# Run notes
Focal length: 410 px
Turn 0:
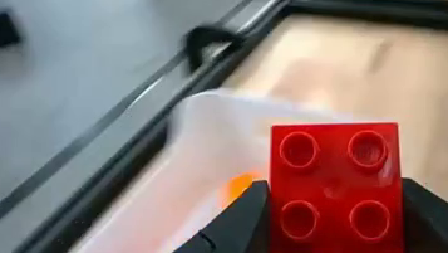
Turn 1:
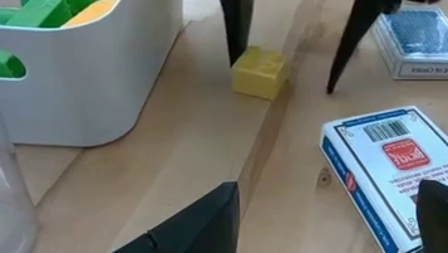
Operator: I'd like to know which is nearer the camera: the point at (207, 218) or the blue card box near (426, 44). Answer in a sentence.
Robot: It looks like the point at (207, 218) is nearer.
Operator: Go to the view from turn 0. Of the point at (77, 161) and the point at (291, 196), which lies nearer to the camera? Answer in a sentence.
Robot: The point at (291, 196) is the nearer one.
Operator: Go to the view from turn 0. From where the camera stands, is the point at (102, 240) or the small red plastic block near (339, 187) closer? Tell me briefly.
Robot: The small red plastic block near (339, 187), it seems.
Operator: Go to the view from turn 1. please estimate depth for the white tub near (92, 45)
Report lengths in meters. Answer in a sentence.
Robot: Its depth is about 0.214m.
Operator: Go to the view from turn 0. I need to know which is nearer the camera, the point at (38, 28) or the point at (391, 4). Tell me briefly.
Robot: Should be the point at (391, 4).
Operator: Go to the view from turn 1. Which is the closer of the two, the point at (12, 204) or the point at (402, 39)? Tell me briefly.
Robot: Closer: the point at (12, 204)
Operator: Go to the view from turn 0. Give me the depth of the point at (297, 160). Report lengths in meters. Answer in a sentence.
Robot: It's 0.095m away.
